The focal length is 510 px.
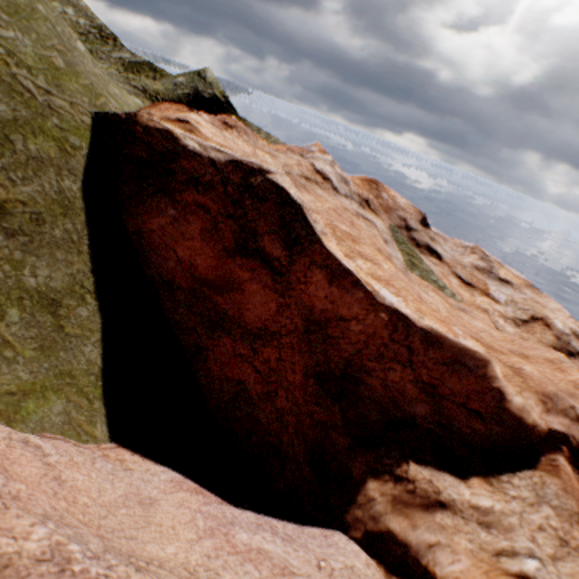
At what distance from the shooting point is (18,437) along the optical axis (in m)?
14.7

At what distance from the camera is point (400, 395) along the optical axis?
22.2 meters

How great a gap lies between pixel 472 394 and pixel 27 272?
62.0ft

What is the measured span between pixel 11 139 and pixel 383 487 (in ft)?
66.0

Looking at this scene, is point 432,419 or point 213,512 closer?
point 213,512

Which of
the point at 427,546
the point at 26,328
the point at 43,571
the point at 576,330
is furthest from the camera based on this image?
the point at 576,330

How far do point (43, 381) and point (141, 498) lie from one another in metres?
5.31

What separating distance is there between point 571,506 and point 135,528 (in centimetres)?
1867

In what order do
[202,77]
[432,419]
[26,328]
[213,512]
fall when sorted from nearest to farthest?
[213,512]
[26,328]
[432,419]
[202,77]

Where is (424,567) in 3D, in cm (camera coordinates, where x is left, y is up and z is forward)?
(-467, -982, 1820)

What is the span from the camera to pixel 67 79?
23840mm

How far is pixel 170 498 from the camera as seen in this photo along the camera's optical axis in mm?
15669

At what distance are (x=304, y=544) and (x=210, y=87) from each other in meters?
38.2

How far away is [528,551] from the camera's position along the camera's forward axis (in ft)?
63.2

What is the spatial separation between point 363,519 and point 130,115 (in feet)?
65.7

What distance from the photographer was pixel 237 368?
21.1 metres

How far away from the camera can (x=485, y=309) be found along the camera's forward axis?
36224 millimetres

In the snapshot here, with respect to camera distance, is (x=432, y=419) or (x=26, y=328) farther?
(x=432, y=419)

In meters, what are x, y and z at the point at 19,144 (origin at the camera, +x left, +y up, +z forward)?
(11.06, 5.91, 20.10)

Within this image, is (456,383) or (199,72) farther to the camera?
(199,72)

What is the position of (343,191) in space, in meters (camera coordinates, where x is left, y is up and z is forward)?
(-3.22, 6.23, 33.89)

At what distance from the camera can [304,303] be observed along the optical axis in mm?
21042

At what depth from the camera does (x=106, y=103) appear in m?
25.5
